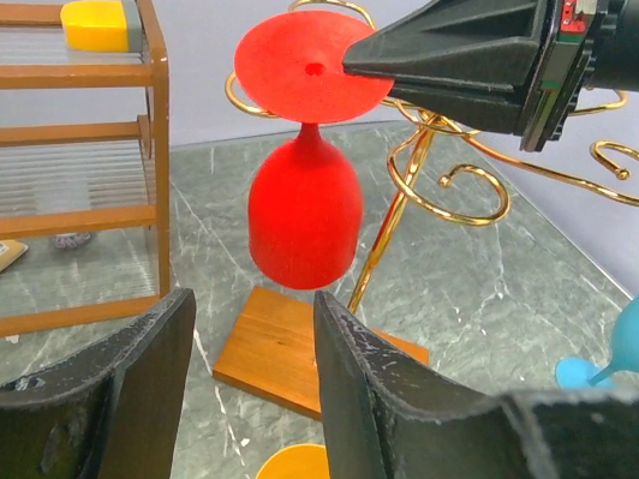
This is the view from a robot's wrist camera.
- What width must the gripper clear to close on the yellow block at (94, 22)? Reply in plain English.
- From the image, the width of the yellow block at (94, 22) is estimated at 4.2 cm.
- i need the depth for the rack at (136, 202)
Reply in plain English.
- Judging by eye, the rack at (136, 202) is 44.3 cm from the camera.
